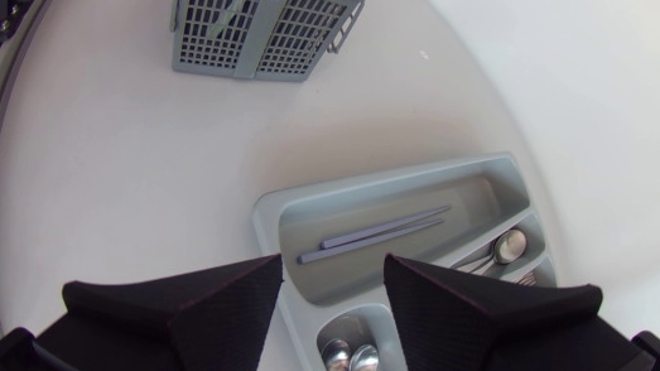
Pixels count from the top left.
### Find the distance between the spot at pixel (x=412, y=254) and the spot at pixel (x=165, y=246).
A) 5 inches
B) 9 inches
B) 9 inches

### What distance is the spot at pixel (x=246, y=293) from the camera at?
A) 5 inches
B) 3 inches
B) 3 inches

### Tell me how far into the scene the spot at pixel (x=276, y=95) sits, measured from the camera.
A) 11 inches
B) 26 inches
C) 17 inches
A) 11 inches

### The spot at pixel (x=323, y=138) and the spot at pixel (x=246, y=293): distance?
A) 8 inches
B) 4 inches
C) 2 inches
D) 1 inch
A) 8 inches

### what is distance between the spot at pixel (x=331, y=276) and the spot at pixel (x=276, y=95)
A) 12 inches
B) 7 inches
B) 7 inches

